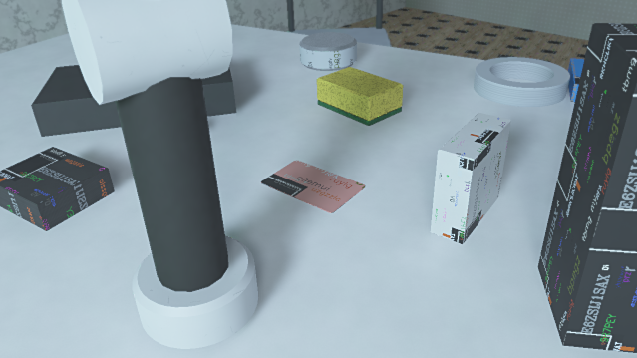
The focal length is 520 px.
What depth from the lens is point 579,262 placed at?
299 millimetres

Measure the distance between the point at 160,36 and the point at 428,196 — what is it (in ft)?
0.976

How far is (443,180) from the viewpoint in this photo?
0.391 metres

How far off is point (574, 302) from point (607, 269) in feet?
0.093

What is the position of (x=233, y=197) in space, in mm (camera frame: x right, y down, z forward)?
(-78, 17, 474)

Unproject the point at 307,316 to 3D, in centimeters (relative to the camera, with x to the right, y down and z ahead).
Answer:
(-0.8, 9.1, 35.0)

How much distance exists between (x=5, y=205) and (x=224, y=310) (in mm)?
272

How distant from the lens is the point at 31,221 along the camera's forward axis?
1.463 feet

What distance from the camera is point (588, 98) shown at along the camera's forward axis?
11.53 inches

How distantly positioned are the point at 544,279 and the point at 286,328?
0.180 metres

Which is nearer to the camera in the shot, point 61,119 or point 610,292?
point 610,292

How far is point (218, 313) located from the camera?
318 millimetres

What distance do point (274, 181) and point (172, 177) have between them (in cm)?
21.6

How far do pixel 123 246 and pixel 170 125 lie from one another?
0.192 metres

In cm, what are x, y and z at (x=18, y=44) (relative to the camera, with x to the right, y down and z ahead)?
(-144.6, -64.8, 244.2)

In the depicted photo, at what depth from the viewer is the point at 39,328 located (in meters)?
0.348

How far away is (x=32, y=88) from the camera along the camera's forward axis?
729 millimetres

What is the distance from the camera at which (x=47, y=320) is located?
13.91 inches

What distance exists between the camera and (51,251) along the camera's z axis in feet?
1.363
